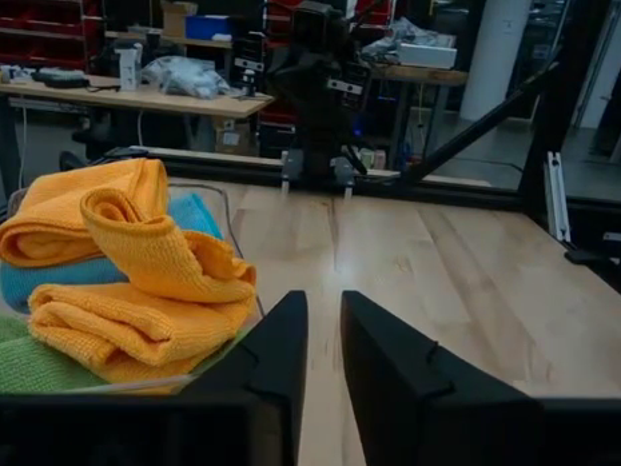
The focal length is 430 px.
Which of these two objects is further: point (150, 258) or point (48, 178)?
point (48, 178)

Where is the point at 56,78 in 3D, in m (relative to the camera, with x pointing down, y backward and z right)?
(-0.736, -2.000, -1.206)

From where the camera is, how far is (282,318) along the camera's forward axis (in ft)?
0.28

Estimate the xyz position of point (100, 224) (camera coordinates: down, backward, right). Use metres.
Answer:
(-0.004, -0.200, -0.099)

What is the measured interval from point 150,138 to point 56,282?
85.50 inches

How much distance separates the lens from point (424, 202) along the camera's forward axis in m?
0.74

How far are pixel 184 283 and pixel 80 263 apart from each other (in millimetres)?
92

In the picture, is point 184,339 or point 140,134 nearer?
point 184,339

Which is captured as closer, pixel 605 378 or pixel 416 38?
pixel 605 378

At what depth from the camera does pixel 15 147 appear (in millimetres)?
2322

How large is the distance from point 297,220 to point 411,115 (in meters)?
3.11

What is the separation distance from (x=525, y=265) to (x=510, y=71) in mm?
4449

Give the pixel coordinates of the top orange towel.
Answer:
(150, 243)

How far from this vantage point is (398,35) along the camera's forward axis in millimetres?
2502

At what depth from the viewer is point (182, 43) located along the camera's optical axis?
3668 millimetres

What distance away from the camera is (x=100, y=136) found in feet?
7.97

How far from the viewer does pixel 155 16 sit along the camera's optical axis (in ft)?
13.16

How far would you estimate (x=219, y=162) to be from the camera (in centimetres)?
78.6
